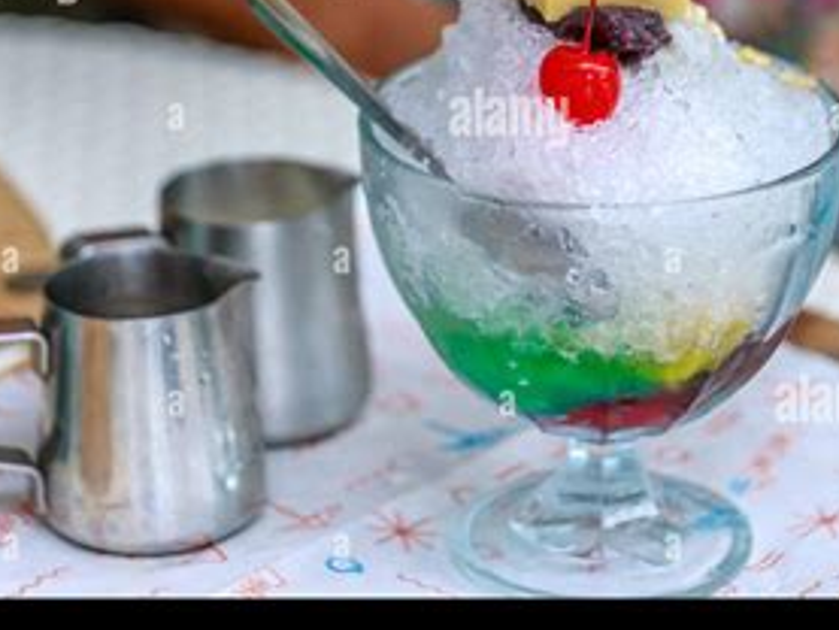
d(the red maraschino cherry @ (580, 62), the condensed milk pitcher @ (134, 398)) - 15.4 cm.
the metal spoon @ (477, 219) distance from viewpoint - 96.8 cm.
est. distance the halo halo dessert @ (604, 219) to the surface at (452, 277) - 5.1 cm.
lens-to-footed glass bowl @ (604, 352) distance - 97.5 cm.
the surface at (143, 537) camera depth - 102.3 cm.
